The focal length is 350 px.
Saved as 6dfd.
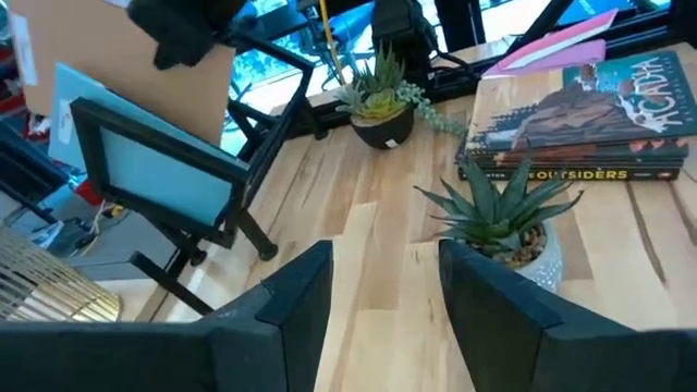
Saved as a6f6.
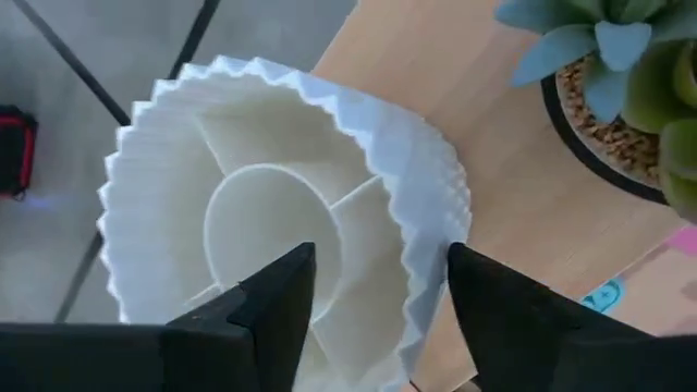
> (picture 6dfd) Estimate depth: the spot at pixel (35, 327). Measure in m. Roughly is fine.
0.04
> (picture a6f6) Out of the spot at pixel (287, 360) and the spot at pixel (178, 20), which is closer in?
spot at pixel (287, 360)
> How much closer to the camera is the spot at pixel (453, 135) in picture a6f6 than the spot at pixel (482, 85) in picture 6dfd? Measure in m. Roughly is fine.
0.32
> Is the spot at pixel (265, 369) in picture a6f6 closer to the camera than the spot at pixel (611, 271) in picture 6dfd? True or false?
True
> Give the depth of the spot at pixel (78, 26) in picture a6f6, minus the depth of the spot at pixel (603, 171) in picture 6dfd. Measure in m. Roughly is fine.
1.16
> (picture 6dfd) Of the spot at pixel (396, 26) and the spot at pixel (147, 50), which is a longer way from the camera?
spot at pixel (396, 26)
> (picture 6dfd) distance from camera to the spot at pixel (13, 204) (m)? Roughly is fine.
3.13
